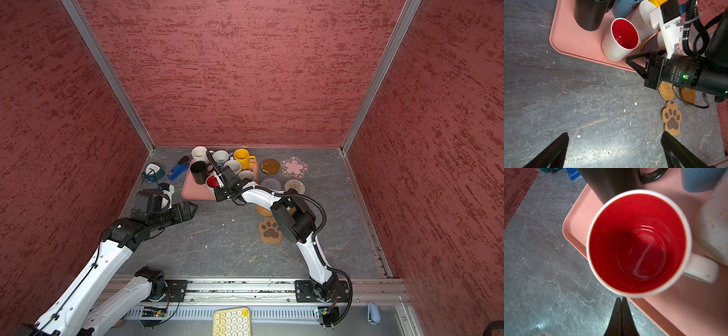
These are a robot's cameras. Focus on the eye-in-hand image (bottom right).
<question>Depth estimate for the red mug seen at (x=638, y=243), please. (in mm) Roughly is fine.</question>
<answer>141 mm.</answer>
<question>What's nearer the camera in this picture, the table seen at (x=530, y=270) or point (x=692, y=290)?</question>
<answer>Point (x=692, y=290).</answer>
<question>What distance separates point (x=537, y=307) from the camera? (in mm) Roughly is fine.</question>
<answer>216 mm.</answer>
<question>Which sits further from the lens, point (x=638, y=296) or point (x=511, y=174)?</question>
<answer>Point (x=511, y=174).</answer>
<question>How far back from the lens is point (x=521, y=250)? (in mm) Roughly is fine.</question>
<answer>271 mm.</answer>
